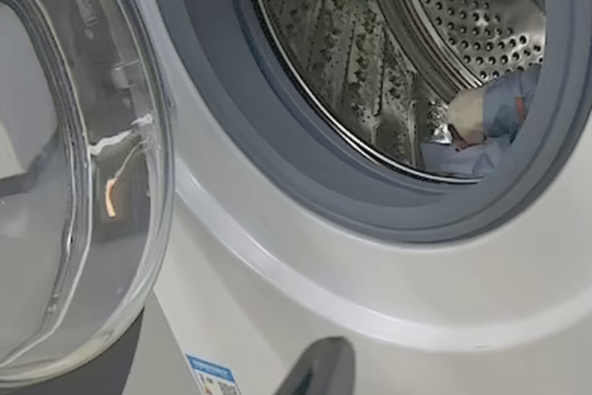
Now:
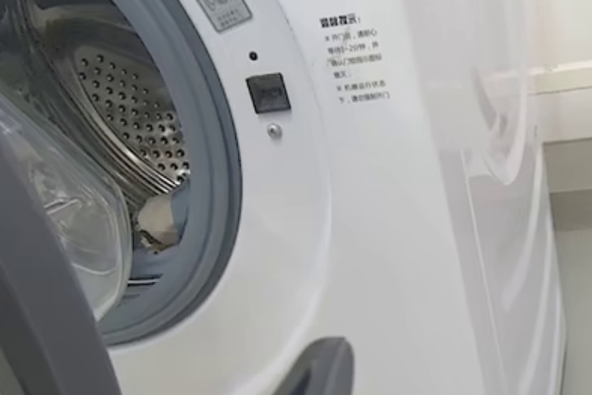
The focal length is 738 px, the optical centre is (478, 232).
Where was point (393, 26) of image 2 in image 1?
out of view
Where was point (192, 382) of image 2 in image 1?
[485, 298]
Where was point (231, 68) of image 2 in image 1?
out of view
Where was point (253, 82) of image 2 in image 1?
out of view
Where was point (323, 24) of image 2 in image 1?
out of view
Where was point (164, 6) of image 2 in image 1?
out of view
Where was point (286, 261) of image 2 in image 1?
out of view
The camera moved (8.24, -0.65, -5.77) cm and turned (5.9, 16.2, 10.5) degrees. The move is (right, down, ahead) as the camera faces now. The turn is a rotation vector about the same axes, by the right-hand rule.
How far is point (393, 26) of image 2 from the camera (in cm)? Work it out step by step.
Match in image 1: out of view, so can't triangulate
Depth ~ 35.6 cm
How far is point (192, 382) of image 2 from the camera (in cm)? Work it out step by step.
Match in image 1: (485, 298)
Lens distortion: small
Corrected for the turn = (485, 298) rotated by (-5.9, -16.2, -10.5) degrees = (291, 397)
Shift in x = 291 - 192 = 99 px
Pixels from centre = 291 - 478 = -187 px
Depth = (focal length * move right - pixels from centre * move ahead) / shift = (738 * 8.24 - (-187) * (-5.77)) / 99 = (6081.12 - 1078.99) / 99 = 5002.13 / 99 = 50.5 cm
